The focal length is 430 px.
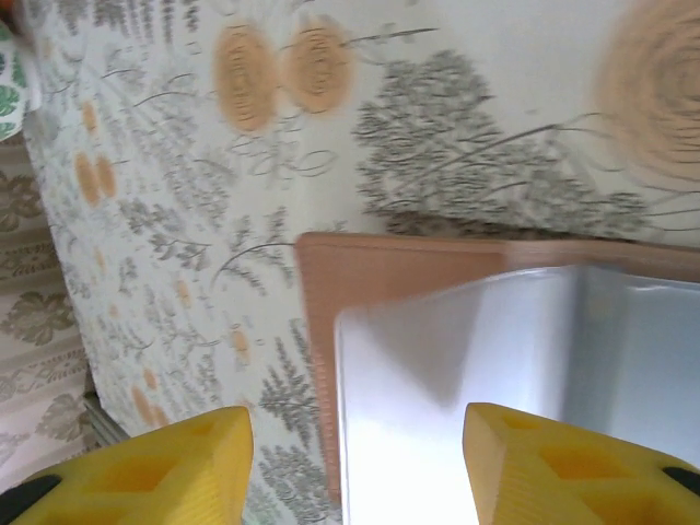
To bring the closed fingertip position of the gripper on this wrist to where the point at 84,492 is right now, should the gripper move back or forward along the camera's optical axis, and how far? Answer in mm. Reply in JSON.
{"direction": "back", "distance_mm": 33}

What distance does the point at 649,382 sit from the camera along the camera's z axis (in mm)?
100

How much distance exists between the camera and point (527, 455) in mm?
67

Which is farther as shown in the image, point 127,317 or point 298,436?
point 127,317

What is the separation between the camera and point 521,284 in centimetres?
10.9

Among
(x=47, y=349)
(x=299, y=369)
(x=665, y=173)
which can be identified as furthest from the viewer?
(x=47, y=349)

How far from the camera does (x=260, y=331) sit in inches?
8.32

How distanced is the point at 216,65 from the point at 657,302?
17.5 cm

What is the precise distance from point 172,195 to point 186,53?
0.077m

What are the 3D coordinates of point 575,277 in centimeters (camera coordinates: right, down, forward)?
(5.3, 0.4, 10.1)

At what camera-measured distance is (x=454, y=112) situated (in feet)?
0.374

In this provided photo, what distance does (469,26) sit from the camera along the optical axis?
10.5 centimetres

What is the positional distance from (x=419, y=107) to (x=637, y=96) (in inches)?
2.08

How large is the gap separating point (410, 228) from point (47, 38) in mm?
312

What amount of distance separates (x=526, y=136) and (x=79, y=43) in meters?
0.281

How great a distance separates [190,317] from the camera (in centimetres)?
26.1

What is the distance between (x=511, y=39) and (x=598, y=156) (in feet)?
0.112

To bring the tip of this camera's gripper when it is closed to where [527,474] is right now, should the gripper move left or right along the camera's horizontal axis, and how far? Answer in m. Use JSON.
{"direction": "right", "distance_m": 0.025}

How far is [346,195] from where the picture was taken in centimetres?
14.8

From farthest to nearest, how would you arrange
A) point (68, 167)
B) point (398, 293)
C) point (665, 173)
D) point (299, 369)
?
point (68, 167)
point (299, 369)
point (398, 293)
point (665, 173)

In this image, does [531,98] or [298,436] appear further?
[298,436]

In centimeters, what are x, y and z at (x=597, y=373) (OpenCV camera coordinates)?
(6.1, 2.8, 10.5)

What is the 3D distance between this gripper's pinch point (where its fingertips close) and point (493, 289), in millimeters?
50

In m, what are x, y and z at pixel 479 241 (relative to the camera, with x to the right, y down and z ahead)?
(0.033, -0.006, 0.113)

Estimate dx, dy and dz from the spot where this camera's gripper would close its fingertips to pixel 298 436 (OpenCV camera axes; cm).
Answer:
(-2.9, 5.3, 12.3)

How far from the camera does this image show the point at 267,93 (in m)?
0.160

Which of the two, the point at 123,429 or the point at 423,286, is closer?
the point at 423,286
